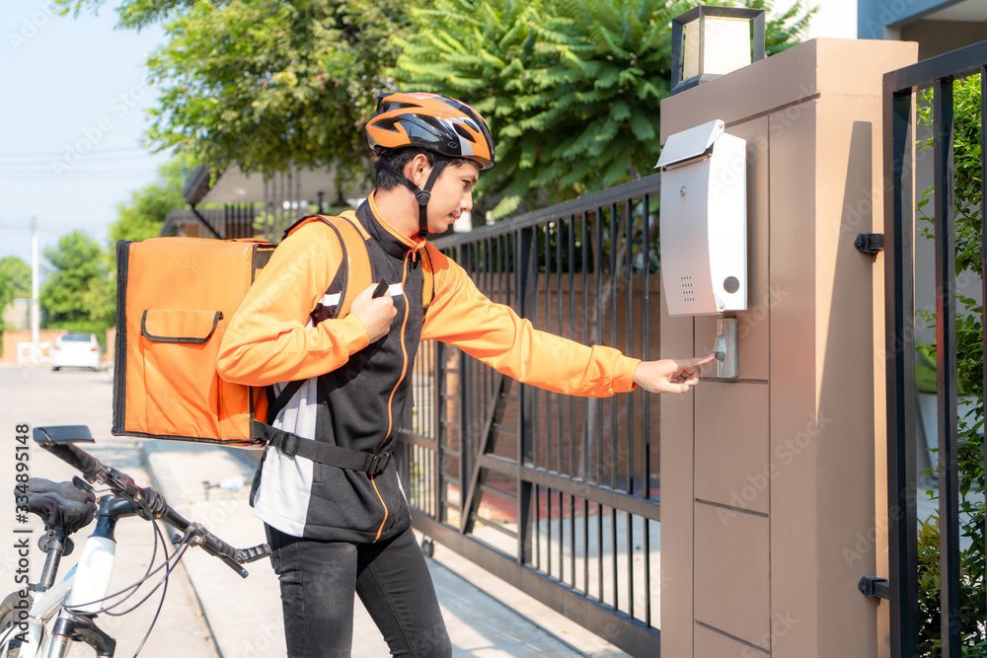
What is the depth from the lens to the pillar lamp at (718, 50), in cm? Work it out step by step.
Opposite edges: (671, 50), (765, 50)
Physical size across the line of sight ≈ 29.4 cm
Apparent size = 765 - 671 = 94 px
Focal length ≈ 900 px
Depth = focal length · physical size / apparent size = 900 · 29.4 / 94 = 281.5 cm
